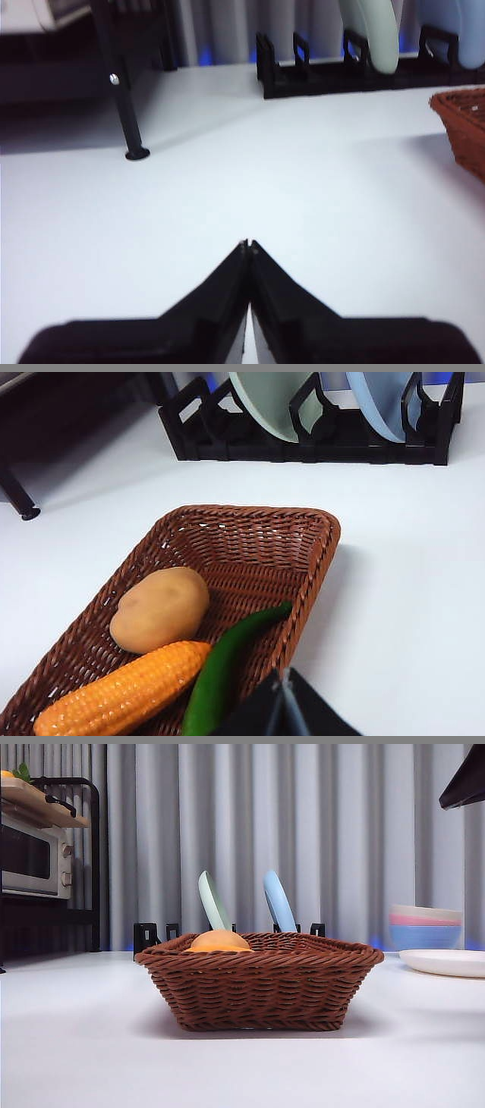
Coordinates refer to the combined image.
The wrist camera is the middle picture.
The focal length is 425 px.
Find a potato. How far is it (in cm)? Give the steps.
Position in the image: (159, 609)
Edges: (110, 625), (209, 593)
Size in the image = sqrt((209 - 110)**2 + (625 - 593)**2) = 104 px
Real size ~ 8.5 cm
Depth = focal length * real size / size in the image = 425 * 8.5 / 104 = 34.7 cm
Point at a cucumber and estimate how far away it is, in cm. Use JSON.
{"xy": [222, 672], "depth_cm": 31.7}
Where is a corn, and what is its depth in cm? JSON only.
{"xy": [115, 700], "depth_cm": 30.7}
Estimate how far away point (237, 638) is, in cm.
34.5
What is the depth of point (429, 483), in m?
0.504
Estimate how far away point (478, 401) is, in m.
0.616
